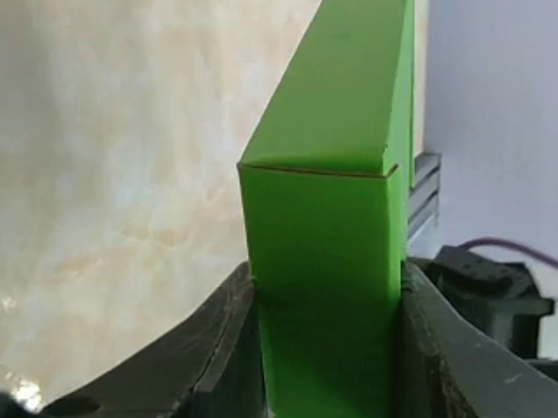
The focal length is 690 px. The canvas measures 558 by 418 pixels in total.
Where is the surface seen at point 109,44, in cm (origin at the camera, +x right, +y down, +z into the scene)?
(-6.6, -6.4, 27.1)

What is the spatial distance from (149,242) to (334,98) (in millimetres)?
200

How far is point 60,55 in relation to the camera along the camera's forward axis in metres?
0.248

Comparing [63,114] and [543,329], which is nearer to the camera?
[63,114]

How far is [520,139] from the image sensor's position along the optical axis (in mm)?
763

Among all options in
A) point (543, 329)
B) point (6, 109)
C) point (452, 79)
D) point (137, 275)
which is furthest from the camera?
point (452, 79)

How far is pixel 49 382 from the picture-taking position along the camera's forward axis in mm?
264

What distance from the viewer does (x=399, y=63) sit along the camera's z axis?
5.63 inches

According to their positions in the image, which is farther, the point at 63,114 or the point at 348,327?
the point at 63,114

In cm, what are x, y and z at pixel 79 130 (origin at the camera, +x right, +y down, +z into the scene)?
(-7.5, -3.0, 26.1)

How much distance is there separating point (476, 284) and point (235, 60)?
240mm

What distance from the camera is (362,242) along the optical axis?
0.114m

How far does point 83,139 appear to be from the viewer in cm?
26.4

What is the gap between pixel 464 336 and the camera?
99mm

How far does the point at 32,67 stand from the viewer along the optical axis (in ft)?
0.778

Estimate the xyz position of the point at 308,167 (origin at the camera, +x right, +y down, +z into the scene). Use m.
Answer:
(0.005, -0.007, 0.110)

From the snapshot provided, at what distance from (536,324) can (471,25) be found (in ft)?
1.320

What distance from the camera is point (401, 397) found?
124 mm

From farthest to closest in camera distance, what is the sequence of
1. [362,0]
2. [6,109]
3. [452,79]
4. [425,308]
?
[452,79], [6,109], [362,0], [425,308]

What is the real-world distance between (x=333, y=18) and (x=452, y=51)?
645 mm

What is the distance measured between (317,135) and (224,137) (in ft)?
0.815

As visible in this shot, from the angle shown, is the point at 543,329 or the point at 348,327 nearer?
the point at 348,327

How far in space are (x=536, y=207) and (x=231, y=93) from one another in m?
0.533
